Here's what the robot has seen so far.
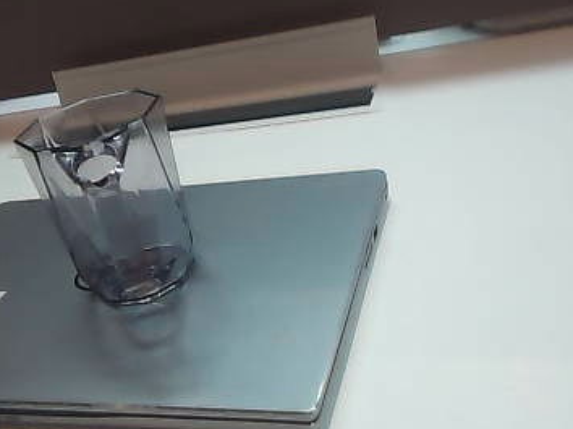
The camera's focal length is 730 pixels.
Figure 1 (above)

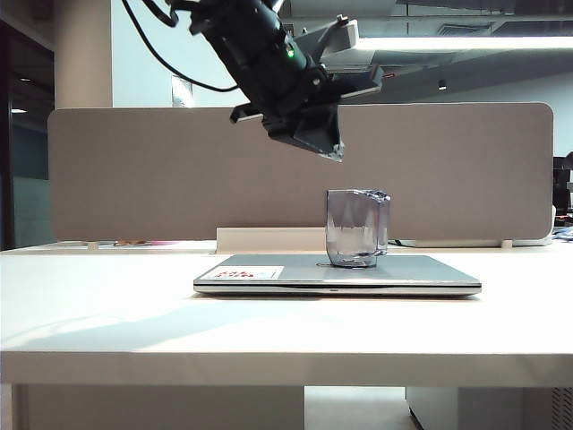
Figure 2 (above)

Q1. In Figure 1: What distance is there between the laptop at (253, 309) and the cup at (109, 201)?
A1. Roughly 9.4 centimetres.

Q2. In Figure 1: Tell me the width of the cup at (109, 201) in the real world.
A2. Roughly 7.1 centimetres.

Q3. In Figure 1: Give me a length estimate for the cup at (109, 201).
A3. Roughly 12.5 centimetres.

